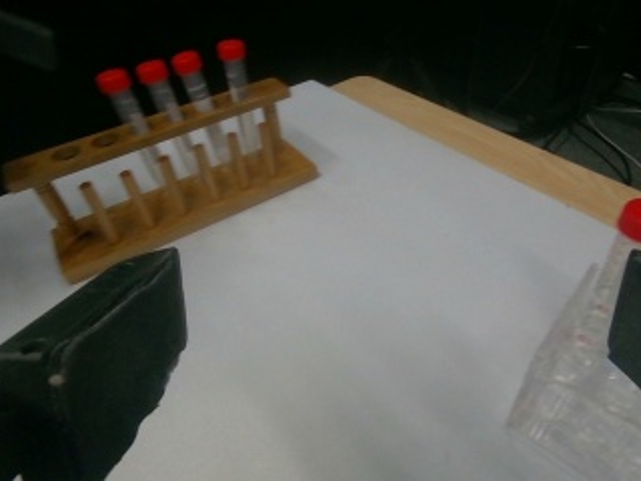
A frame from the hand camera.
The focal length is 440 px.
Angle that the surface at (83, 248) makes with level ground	2 deg
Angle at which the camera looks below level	43 deg
